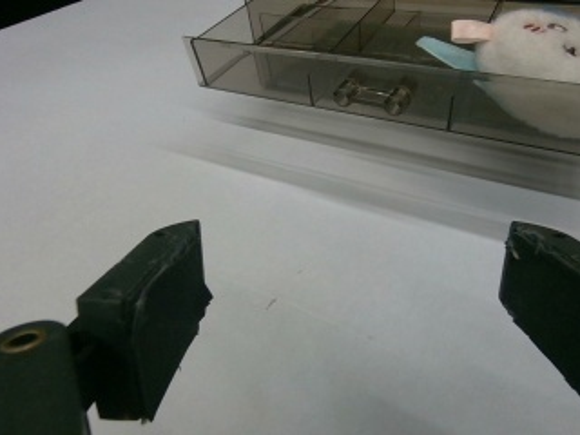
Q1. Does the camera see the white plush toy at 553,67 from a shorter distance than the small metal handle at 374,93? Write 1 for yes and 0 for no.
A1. 1

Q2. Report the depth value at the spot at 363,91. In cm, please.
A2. Approximately 18.2 cm

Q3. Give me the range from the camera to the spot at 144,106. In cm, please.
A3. Approximately 30.8 cm

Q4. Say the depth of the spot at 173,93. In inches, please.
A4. Approximately 12.5 in

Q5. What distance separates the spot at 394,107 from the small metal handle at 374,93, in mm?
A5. Approximately 13 mm

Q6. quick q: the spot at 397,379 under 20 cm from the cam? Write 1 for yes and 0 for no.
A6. 1

